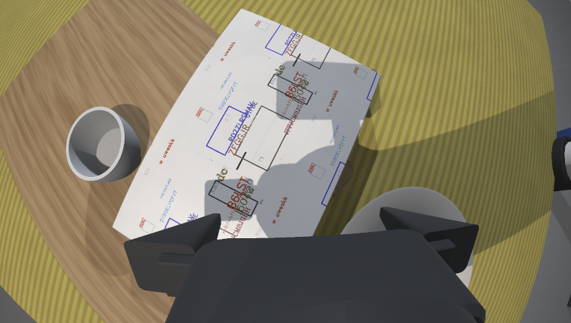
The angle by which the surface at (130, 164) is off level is 83 deg.
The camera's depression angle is 79 deg.
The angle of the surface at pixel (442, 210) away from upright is 68 deg.
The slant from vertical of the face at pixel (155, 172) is 90 deg.
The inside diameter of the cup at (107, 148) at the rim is 5.2 cm.
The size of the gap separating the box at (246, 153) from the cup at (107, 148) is 1.3 cm.
